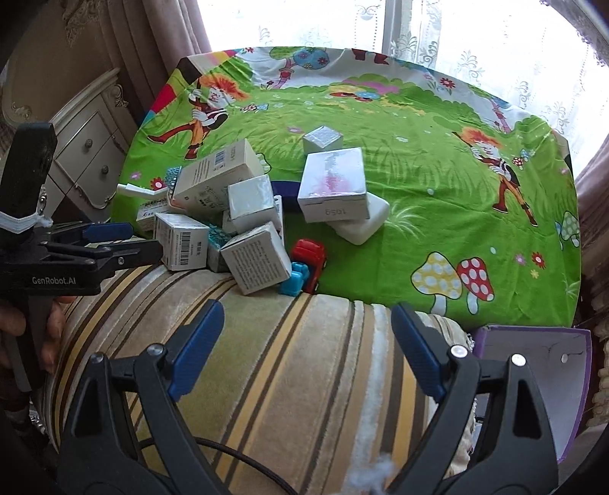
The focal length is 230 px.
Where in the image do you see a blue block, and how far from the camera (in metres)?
(295, 282), 0.185 metres

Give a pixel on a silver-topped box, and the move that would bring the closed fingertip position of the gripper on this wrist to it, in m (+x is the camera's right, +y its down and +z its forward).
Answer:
(333, 183), offset (0.024, -0.088, 0.094)

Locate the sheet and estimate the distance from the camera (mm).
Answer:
[457,198], 282 mm

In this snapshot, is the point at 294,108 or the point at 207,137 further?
the point at 294,108

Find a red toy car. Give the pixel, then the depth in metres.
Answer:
[310,253], 0.218 metres

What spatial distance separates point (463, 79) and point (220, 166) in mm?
712

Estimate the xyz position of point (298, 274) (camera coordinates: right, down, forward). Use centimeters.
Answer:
(-0.8, 3.1, 18.9)

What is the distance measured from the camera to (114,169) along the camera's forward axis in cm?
54.2

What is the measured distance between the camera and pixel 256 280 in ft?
0.558

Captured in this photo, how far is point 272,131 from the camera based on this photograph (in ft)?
1.227

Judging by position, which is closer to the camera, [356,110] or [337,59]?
[356,110]

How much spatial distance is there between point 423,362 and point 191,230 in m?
0.198

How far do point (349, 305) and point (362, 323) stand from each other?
27 millimetres

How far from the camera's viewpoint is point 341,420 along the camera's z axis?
9.6 centimetres

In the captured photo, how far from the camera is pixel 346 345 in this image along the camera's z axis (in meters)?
0.139

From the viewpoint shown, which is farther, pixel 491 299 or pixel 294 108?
pixel 294 108

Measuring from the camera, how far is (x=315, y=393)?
109 millimetres

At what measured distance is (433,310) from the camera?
20.7 cm

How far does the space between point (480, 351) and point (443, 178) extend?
0.802 feet

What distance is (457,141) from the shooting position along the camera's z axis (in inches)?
14.16

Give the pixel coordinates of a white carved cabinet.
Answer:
(88, 152)

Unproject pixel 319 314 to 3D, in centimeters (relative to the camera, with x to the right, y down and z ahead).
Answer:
(0.9, 5.7, 16.5)

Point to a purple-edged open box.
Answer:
[533, 366]
